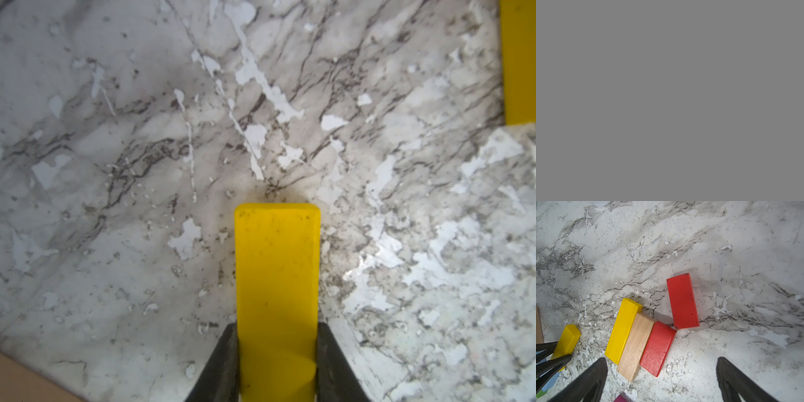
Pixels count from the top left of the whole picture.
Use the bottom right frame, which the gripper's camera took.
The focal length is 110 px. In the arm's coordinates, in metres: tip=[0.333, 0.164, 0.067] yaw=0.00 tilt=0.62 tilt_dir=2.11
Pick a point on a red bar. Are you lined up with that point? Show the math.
Red bar: pixel (658, 349)
Where the gripper would land if lowered vertically: (675, 343)
Error right in the image ≈ -0.021 m
Error up in the image ≈ -0.006 m
Image right, in the arm's axes = (cos(yaw), sin(yaw)) = (cos(0.00), sin(0.00)) = (1.000, 0.000)
Image up, in the arm's axes = (-sin(yaw), cos(yaw)) = (0.000, 1.000)
Move = error right × image right + error up × image up = -0.021 × (1.000, 0.000) + (-0.006) × (0.000, 1.000) = (-0.021, -0.006) m
Target = tip + move = (0.333, 0.164) + (-0.021, -0.006) = (0.312, 0.158) m
Length of the move = √((-0.021)² + (-0.006)²) = 0.022 m
Lined up (within 0.02 m)? 0.022 ≥ 0.02, so no
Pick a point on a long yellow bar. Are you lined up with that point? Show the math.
Long yellow bar: pixel (622, 329)
Where the gripper would land if lowered vertically: (675, 343)
Error right in the image ≈ -0.077 m
Error up in the image ≈ 0.014 m
Image right, in the arm's axes = (cos(yaw), sin(yaw)) = (cos(0.00), sin(0.00)) = (1.000, 0.000)
Image up, in the arm's axes = (-sin(yaw), cos(yaw)) = (0.000, 1.000)
Move = error right × image right + error up × image up = -0.077 × (1.000, 0.000) + 0.014 × (0.000, 1.000) = (-0.077, 0.014) m
Target = tip + move = (0.333, 0.164) + (-0.077, 0.014) = (0.256, 0.178) m
Length of the move = √((-0.077)² + 0.014²) = 0.078 m
Lined up (within 0.02 m)? 0.078 ≥ 0.02, so no
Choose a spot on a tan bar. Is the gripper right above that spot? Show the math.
Tan bar: pixel (636, 345)
Where the gripper would land if lowered vertically: (675, 343)
Error right in the image ≈ -0.054 m
Error up in the image ≈ -0.006 m
Image right, in the arm's axes = (cos(yaw), sin(yaw)) = (cos(0.00), sin(0.00)) = (1.000, 0.000)
Image up, in the arm's axes = (-sin(yaw), cos(yaw)) = (0.000, 1.000)
Move = error right × image right + error up × image up = -0.054 × (1.000, 0.000) + (-0.006) × (0.000, 1.000) = (-0.054, -0.006) m
Target = tip + move = (0.333, 0.164) + (-0.054, -0.006) = (0.279, 0.158) m
Length of the move = √((-0.054)² + (-0.006)²) = 0.054 m
Lined up (within 0.02 m)? 0.054 ≥ 0.02, so no
